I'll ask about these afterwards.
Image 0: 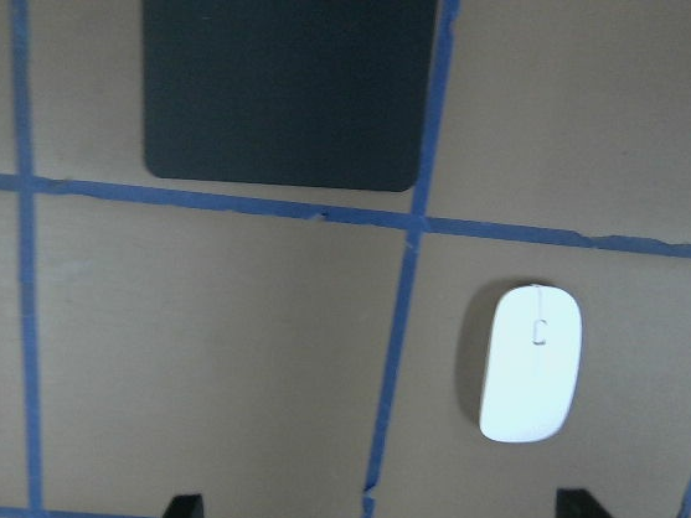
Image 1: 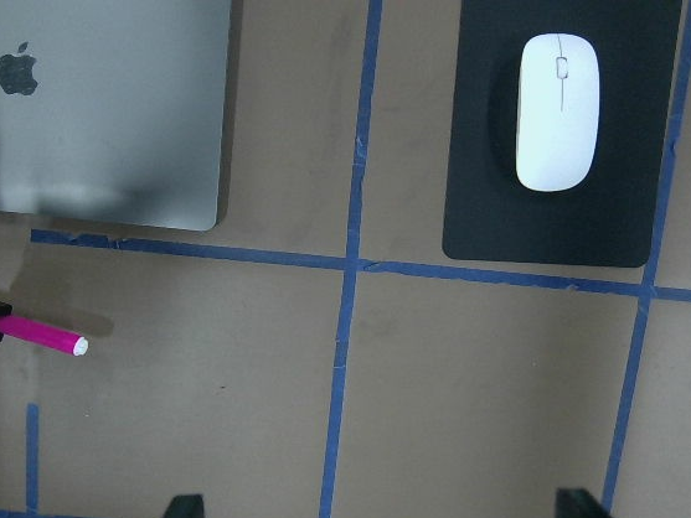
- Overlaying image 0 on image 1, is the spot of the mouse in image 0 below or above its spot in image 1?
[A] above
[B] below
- [B]
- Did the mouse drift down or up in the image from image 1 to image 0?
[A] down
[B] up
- [A]
